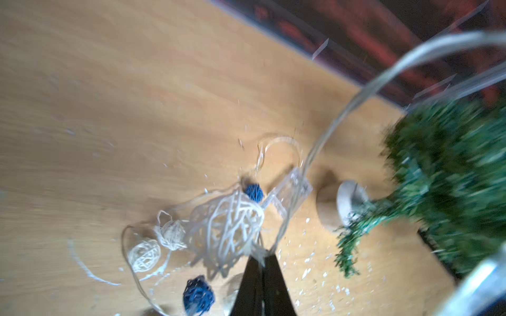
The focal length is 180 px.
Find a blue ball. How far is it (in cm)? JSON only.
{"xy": [253, 191], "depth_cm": 27.9}
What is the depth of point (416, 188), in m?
0.200
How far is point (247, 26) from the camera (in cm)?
38.3
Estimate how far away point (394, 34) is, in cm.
43.6
